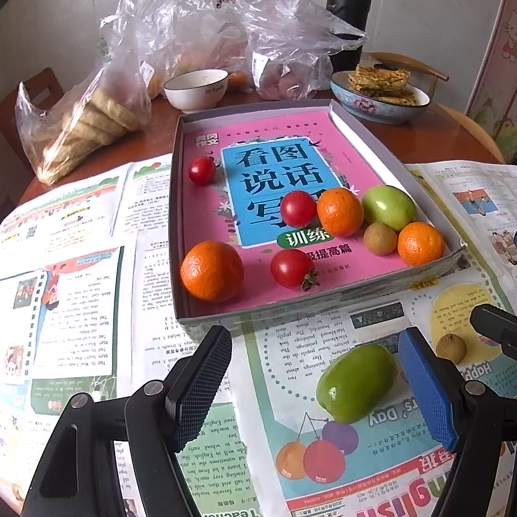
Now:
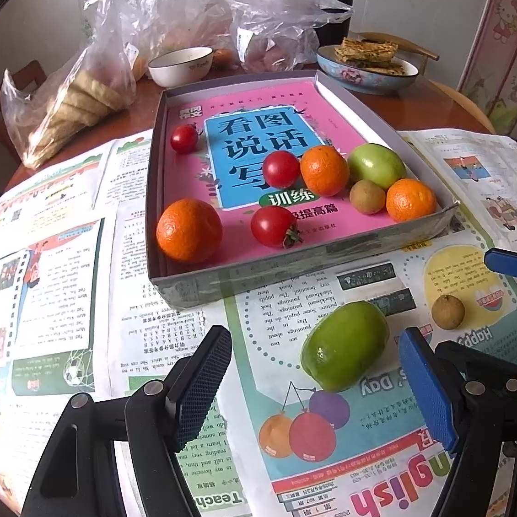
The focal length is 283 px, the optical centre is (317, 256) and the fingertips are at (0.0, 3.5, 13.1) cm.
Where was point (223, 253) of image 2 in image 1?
[245, 293]
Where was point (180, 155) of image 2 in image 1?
[199, 187]
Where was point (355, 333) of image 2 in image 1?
[365, 370]
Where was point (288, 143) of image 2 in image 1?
[304, 179]
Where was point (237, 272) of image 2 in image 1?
[259, 315]
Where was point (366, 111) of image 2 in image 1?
[380, 147]
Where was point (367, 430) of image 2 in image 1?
[373, 456]
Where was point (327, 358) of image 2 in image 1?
[339, 391]
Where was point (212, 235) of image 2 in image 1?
[235, 278]
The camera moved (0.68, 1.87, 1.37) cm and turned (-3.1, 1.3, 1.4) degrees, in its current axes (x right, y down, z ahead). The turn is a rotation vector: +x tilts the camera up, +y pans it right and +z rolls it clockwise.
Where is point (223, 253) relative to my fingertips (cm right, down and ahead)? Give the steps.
Same point in image 1: (245, 293)
Lens distortion: small
Corrected for the turn = (245, 293) rotated by (3.1, -1.3, -1.4) degrees = (239, 280)
Disparity in y = 280 − 253 = 27 px
Pixels from centre = 280 − 256 = 24 px
Depth = (focal length × move down − pixels from centre × move ahead) / disparity = (283 × 1.87 − 24 × 1.37) / 27 = (529.21 − 32.88) / 27 = 496.33 / 27 = 18.4 cm
Right of the camera ≈ -6.4 cm
Down from the camera ≈ -0.2 cm
Offset = (right, down, depth) − fingertips = (-6.4, -0.2, 18.4) − (0.0, 3.5, 13.1) = (-6.4, -3.7, 5.3) cm
Is that point where the fingertips would close? no
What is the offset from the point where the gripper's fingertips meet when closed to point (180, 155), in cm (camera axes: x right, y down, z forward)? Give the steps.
Same point in image 1: (199, 187)
Lens distortion: too large to triangulate
Estimated depth ≈ 24.6 cm
Right of the camera ≈ -13.7 cm
Down from the camera ≈ -10.0 cm
Offset = (right, down, depth) − fingertips = (-13.7, -10.0, 24.6) − (0.0, 3.5, 13.1) = (-13.7, -13.5, 11.5) cm
Is that point where the fingertips would close? no
